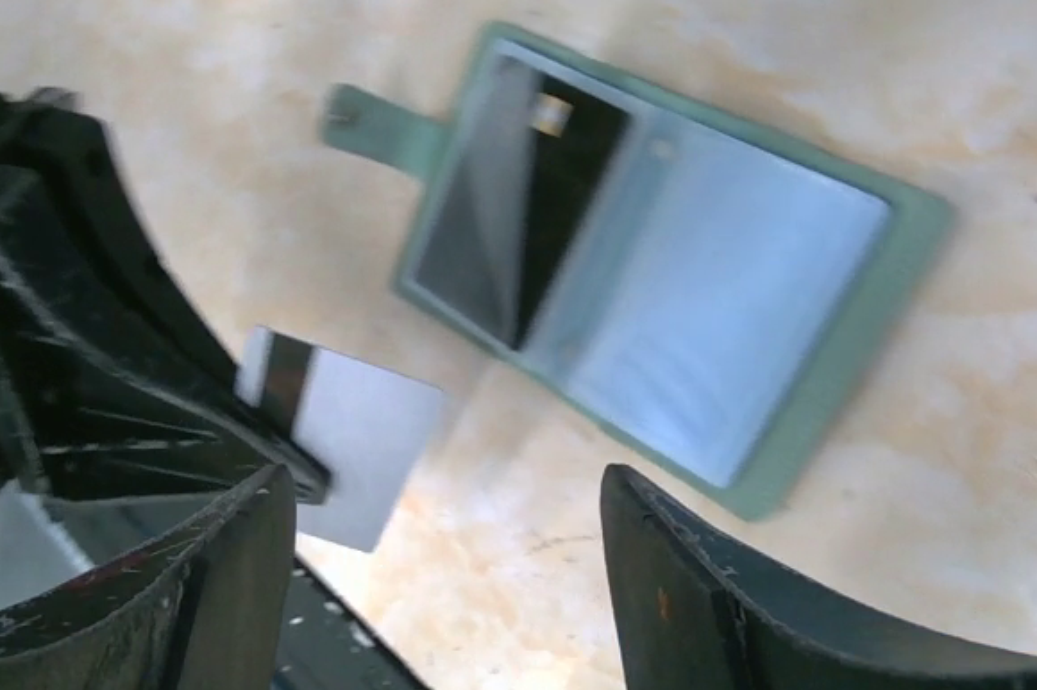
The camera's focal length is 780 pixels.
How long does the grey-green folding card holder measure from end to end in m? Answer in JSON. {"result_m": 0.156}
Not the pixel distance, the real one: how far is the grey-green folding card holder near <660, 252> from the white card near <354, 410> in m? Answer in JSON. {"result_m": 0.105}
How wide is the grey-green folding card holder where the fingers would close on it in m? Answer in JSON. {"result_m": 0.100}
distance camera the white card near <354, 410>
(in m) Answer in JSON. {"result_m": 0.217}
